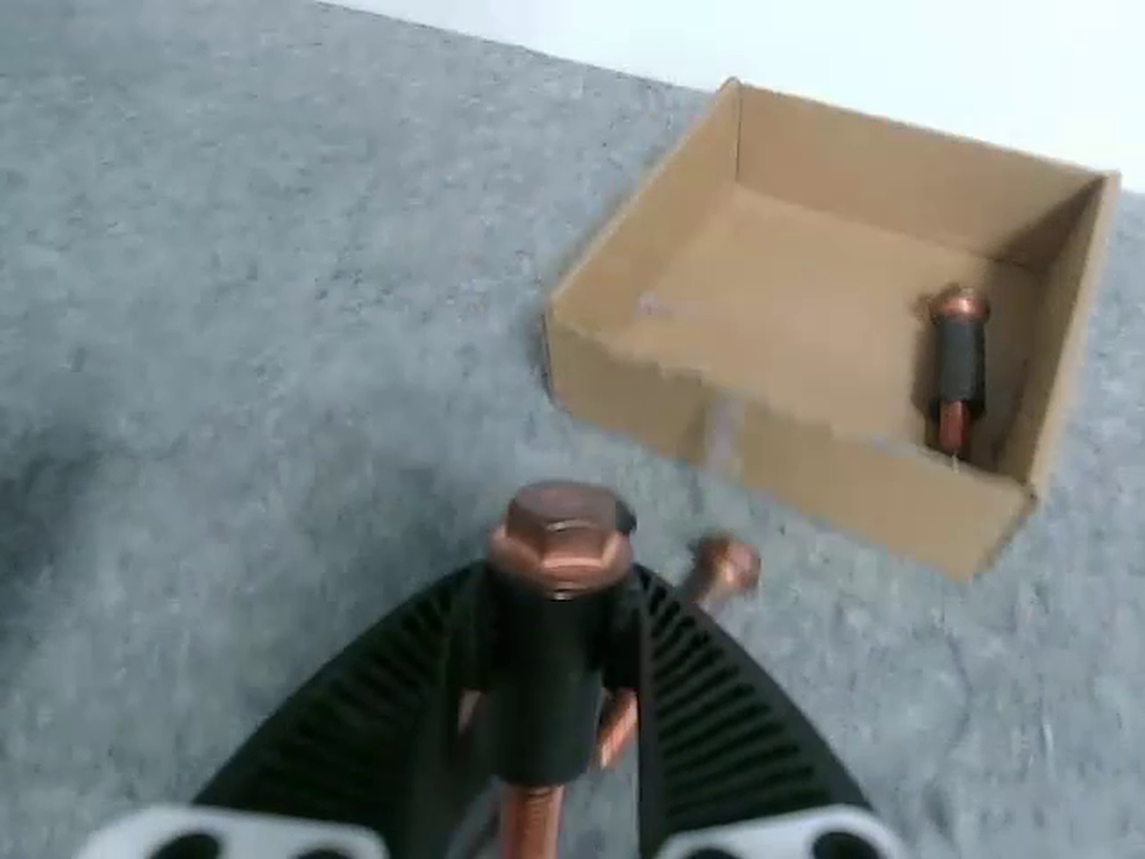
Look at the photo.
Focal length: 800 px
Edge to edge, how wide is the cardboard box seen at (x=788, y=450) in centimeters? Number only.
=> 15
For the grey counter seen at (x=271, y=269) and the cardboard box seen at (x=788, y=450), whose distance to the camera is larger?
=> grey counter
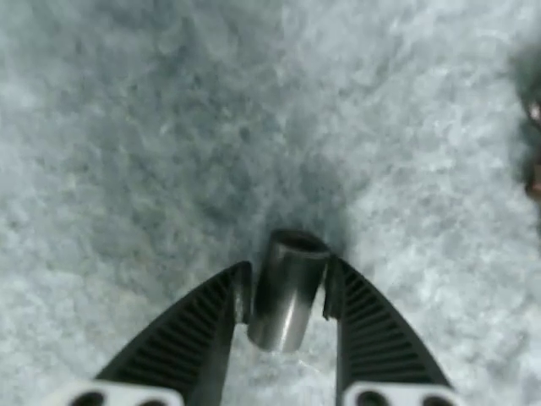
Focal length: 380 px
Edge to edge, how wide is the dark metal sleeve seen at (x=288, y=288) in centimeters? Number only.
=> 2
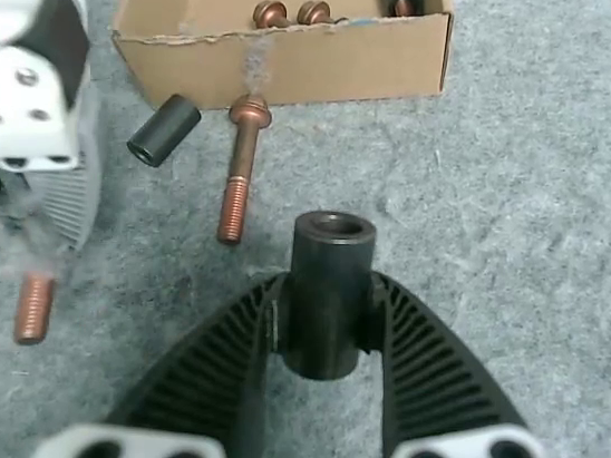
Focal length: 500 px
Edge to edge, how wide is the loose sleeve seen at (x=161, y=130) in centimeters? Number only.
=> 2
